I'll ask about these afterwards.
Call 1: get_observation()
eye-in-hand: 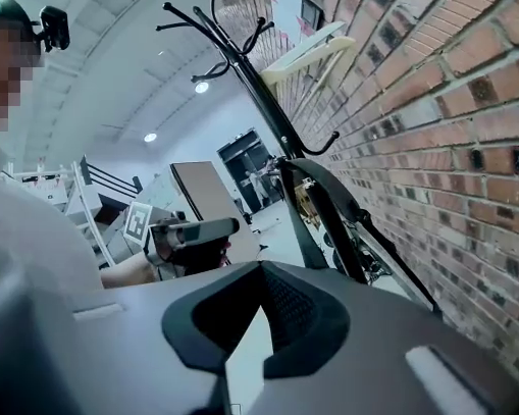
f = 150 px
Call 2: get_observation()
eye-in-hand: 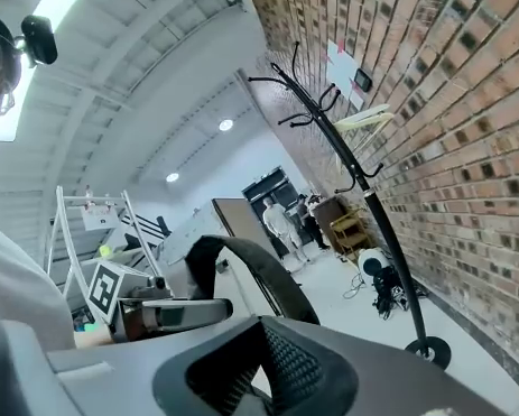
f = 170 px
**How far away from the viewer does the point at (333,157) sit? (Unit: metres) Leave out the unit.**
1.80

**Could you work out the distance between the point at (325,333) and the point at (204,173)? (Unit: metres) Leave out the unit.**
7.04

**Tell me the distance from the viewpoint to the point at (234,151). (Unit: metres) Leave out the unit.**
6.47

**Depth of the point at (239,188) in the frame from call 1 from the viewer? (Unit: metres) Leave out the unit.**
5.90

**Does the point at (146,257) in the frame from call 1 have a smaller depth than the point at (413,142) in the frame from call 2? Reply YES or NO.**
YES.

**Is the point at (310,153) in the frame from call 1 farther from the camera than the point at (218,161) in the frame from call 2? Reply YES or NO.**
NO.

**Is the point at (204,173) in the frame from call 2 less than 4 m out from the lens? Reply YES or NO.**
NO.

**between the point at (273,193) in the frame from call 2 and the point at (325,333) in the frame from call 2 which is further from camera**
point at (273,193) in the frame from call 2

